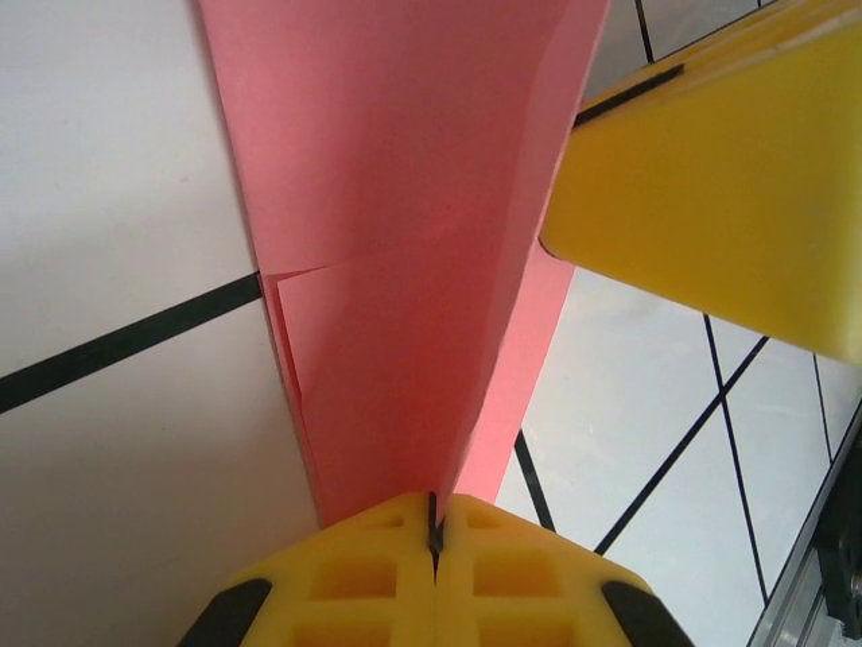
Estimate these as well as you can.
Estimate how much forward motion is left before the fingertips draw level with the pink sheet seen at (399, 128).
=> 2.9 centimeters
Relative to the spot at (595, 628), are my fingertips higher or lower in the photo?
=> Higher
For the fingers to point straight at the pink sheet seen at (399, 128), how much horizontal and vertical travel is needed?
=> Left: 0.7 centimeters and up: 6.2 centimeters
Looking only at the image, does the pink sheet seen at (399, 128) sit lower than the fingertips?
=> No
